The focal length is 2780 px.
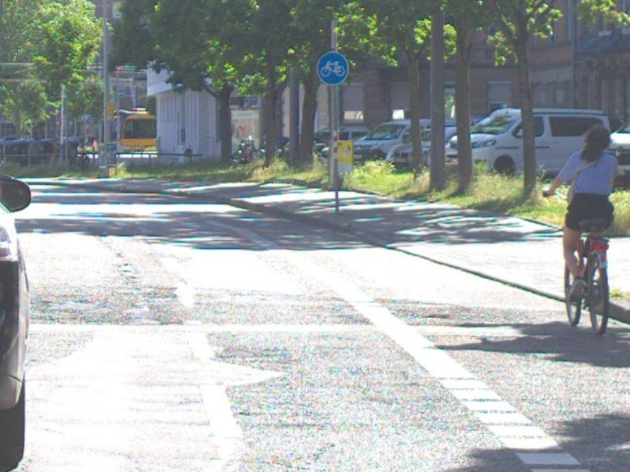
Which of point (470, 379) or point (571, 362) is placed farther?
point (571, 362)

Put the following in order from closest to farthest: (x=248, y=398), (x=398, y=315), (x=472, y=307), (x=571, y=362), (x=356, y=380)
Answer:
(x=248, y=398) → (x=356, y=380) → (x=571, y=362) → (x=398, y=315) → (x=472, y=307)

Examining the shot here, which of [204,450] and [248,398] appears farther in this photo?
[248,398]

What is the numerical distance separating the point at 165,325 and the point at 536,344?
10.0ft

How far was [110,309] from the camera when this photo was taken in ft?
79.9

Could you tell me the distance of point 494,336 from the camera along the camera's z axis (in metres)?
22.0

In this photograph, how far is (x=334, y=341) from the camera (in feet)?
69.4

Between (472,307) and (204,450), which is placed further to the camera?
(472,307)

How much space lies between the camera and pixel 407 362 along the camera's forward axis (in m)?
19.1

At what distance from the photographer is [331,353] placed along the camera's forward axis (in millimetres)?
19913

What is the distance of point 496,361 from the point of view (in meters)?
19.4

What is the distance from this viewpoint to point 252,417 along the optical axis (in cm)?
1529

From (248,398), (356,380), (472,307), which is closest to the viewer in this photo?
(248,398)

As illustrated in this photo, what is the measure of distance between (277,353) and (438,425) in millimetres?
5027

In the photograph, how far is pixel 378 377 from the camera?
17947 mm

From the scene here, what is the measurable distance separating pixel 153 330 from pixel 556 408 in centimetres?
654

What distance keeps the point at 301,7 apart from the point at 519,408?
60603 mm

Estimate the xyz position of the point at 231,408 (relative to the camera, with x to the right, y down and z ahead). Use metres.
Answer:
(-0.47, 0.98, 15.90)

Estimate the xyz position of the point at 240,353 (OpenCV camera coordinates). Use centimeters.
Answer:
(-53, 83, 1982)

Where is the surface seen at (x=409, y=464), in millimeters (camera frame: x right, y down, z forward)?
(440, 1059, 13057)

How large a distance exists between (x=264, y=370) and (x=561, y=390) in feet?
6.96

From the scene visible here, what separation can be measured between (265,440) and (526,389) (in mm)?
3379

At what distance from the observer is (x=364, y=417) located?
15.5 m
